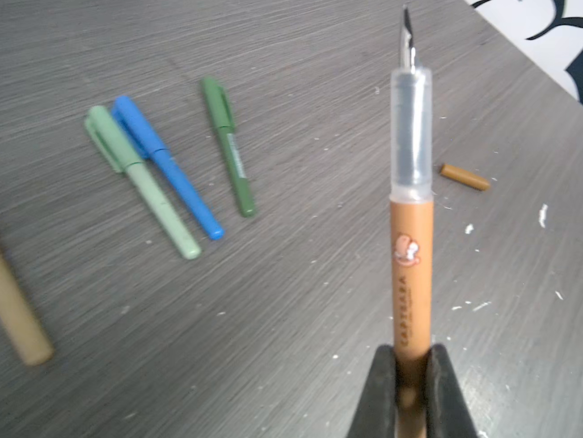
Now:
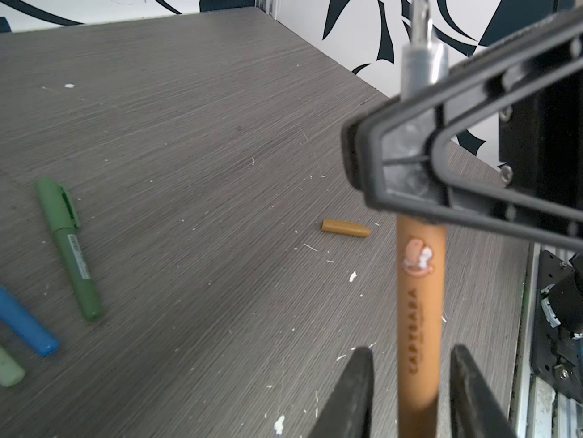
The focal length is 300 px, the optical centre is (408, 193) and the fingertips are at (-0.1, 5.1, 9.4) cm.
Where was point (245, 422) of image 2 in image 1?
[370, 346]
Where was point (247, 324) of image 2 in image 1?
[372, 252]
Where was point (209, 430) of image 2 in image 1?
[340, 343]
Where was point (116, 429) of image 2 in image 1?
[268, 319]
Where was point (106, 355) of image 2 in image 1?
[258, 252]
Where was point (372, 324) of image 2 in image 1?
[486, 282]
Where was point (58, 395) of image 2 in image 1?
[224, 277]
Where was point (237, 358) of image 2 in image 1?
[363, 284]
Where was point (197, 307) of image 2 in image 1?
[330, 225]
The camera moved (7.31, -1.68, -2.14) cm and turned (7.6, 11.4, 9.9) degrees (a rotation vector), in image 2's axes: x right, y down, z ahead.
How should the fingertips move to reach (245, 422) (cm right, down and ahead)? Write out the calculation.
In image 1: (370, 346)
Lens distortion: small
Corrected for the turn = (370, 346) rotated by (-7.6, -11.4, -9.9) degrees = (336, 418)
Disparity in x = 336 - 245 = 91 px
Pixels from centre = 336 - 408 = -72 px
Depth = (focal length · move right - pixels from centre · move ahead) / disparity = (300 · 7.31 - (-72) · (-2.14)) / 91 = (2193 - 154.08) / 91 = 2038.92 / 91 = 22.4 cm
Right of the camera ≈ -12.3 cm
Down from the camera ≈ 16.1 cm
Offset = (right, down, depth) - fingertips = (-12.3, 16.1, 22.4) - (-0.1, 5.1, 9.4) = (-12.2, 11.0, 13.0) cm
Is that point where the fingertips would close? no
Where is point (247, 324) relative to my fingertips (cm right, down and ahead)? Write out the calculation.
In image 1: (372, 252)
Lens distortion: small
Corrected for the turn = (372, 252) rotated by (-7.6, -11.4, -9.9) degrees = (322, 309)
Disparity in x = 322 - 247 = 75 px
Pixels from centre = 322 - 408 = -86 px
Depth = (focal length · move right - pixels from centre · move ahead) / disparity = (300 · 7.31 - (-86) · (-2.14)) / 75 = (2193 - 184.04) / 75 = 2008.96 / 75 = 26.8 cm
Right of the camera ≈ -14.5 cm
Down from the camera ≈ 11.0 cm
Offset = (right, down, depth) - fingertips = (-14.5, 11.0, 26.8) - (-0.1, 5.1, 9.4) = (-14.4, 5.9, 17.4) cm
Is that point where the fingertips would close? no
